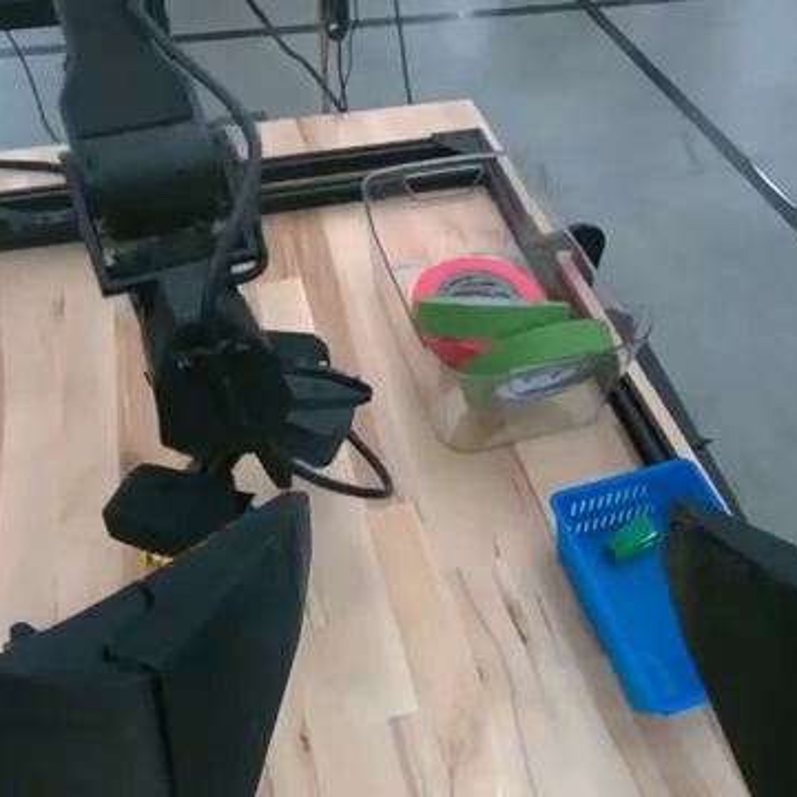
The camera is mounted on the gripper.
Looking down the gripper's axis, how far ahead of the tips is the green roll at pixel 452,317? Tell me briefly.
Answer:
42.4cm.
Within 4.7cm, is the end effector aimed at the green roll at pixel 452,317?
Answer:
No
